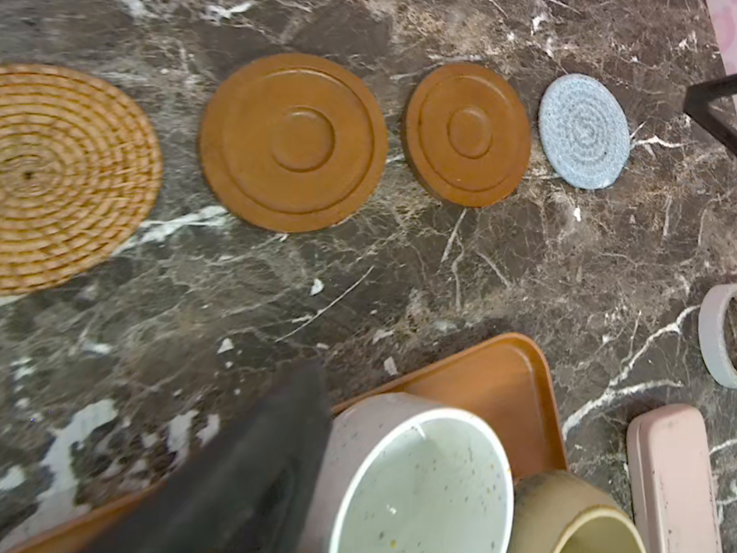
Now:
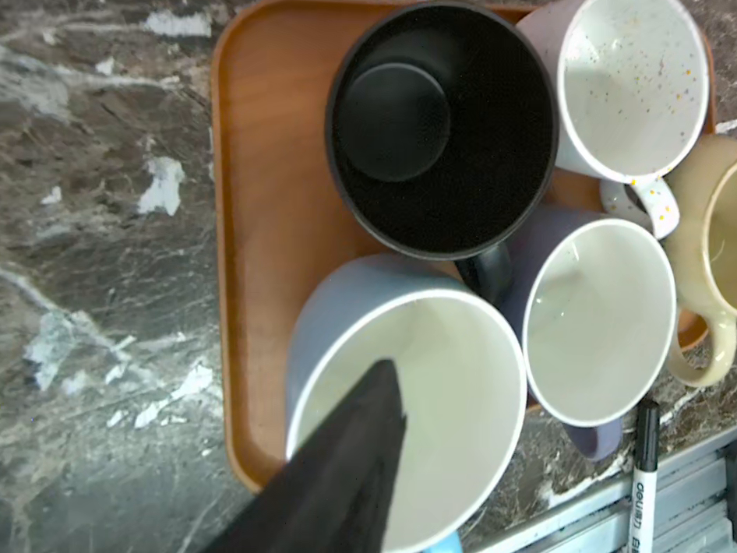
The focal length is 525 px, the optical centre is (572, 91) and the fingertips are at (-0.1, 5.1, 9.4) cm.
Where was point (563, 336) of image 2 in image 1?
out of view
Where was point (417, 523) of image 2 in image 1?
out of view
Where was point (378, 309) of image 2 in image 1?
out of view
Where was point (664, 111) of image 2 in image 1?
[476, 509]
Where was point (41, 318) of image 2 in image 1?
out of view
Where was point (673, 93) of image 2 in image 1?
[483, 488]
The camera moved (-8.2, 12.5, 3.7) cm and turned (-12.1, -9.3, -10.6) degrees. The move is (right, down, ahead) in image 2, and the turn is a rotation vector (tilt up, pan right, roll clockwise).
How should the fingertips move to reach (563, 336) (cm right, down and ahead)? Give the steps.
In image 1: out of view, so can't triangulate
Depth ≈ 28.6 cm
Right of the camera ≈ -0.5 cm
Down from the camera ≈ 12.5 cm
From the fingertips = (right, down, depth) - fingertips = (-0.5, 12.5, 28.6) - (-0.1, 5.1, 9.4) = (-0.4, 7.4, 19.2) cm
Is that point where the fingertips would close? no
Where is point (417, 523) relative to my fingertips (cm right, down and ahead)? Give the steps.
In image 1: out of view, so can't triangulate
Depth ≈ 18.9 cm
Right of the camera ≈ -5.6 cm
Down from the camera ≈ 14.6 cm
From the fingertips = (right, down, depth) - fingertips = (-5.6, 14.6, 18.9) - (-0.1, 5.1, 9.4) = (-5.5, 9.5, 9.5) cm
Is that point where the fingertips would close? no
